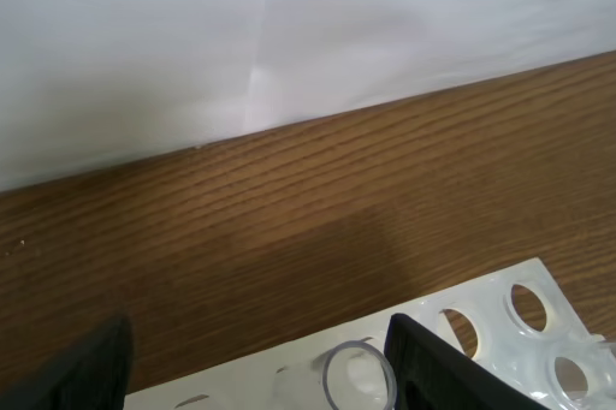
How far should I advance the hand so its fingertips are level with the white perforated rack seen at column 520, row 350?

2.7 cm.

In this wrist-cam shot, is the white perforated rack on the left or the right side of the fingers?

Right.

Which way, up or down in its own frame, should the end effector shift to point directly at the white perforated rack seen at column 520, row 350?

Down.

